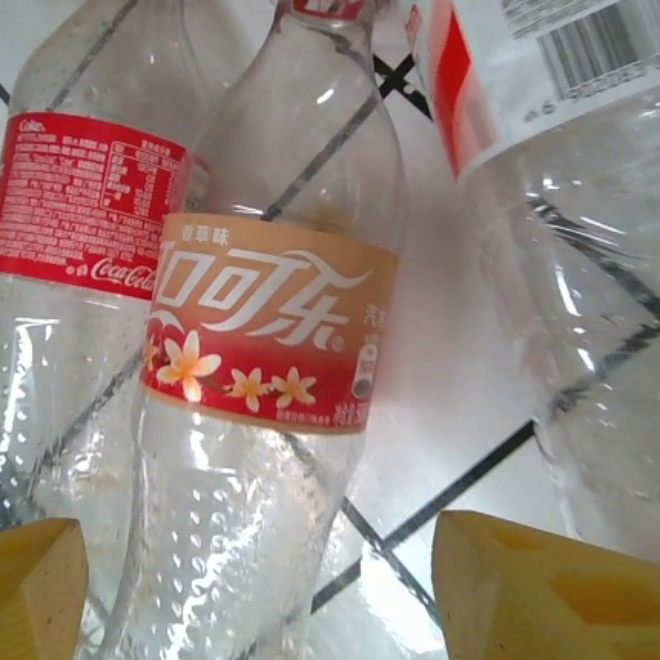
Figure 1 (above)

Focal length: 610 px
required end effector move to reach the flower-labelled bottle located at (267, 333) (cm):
0.3 to the right, then 1.1 up, then 5.1 forward
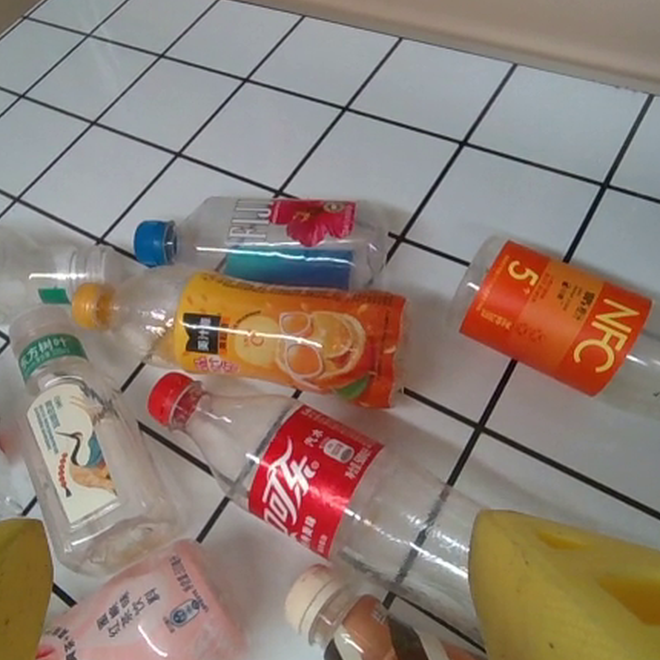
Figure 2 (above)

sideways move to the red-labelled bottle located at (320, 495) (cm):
3.2 to the right
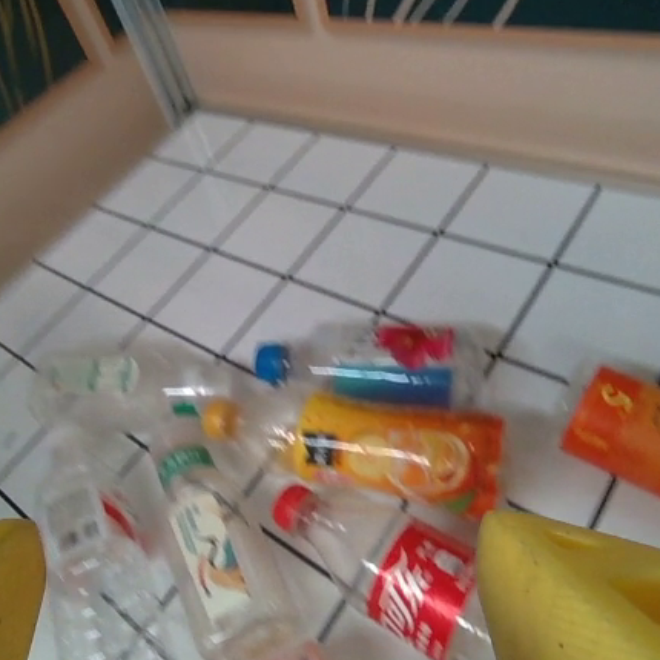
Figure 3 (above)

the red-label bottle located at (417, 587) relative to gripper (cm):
8.6 to the right, then 18.7 down, then 14.9 forward
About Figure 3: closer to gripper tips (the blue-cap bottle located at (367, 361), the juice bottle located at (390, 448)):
juice bottle
